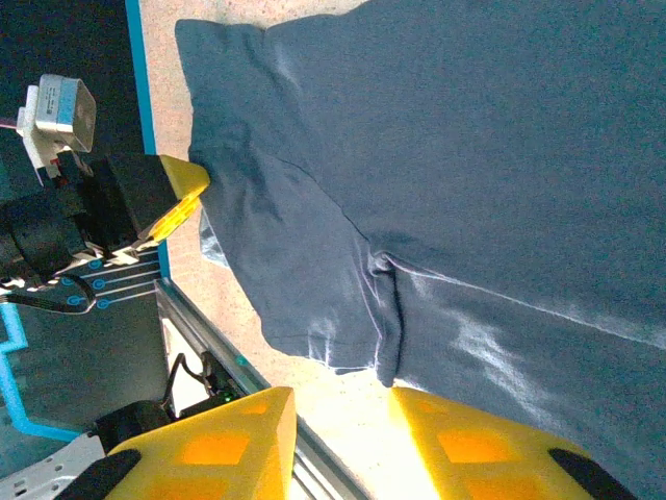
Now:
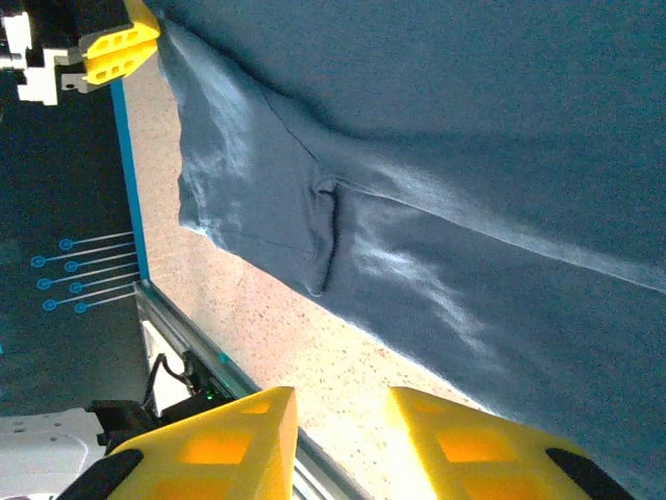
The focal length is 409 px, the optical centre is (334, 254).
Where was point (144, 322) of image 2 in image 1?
[163, 319]
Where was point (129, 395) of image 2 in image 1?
[147, 390]
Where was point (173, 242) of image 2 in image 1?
[194, 241]
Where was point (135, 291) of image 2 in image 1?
[156, 288]
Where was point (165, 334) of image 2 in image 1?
[185, 333]
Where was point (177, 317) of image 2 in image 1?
[196, 316]
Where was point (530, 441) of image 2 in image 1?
on the gripper
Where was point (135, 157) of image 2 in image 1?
hidden
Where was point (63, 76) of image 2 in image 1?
moved
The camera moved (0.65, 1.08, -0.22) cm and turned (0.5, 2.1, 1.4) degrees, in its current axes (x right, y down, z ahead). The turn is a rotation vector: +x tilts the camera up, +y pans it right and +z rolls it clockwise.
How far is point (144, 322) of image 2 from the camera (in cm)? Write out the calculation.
Same point in image 1: (163, 319)
Lens distortion: small
Corrected for the turn = (163, 319) rotated by (-0.5, -2.1, -1.4) degrees = (147, 328)
Parallax in y = 328 - 322 = 6 px, too small to triangulate
Estimated depth ≈ 70.6 cm
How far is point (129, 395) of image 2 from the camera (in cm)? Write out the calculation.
Same point in image 1: (147, 390)
Lens distortion: small
Corrected for the turn = (147, 390) rotated by (-0.5, -2.1, -1.4) degrees = (131, 401)
Parallax in y = 401 - 395 = 6 px, too small to triangulate
Estimated depth ≈ 76.5 cm
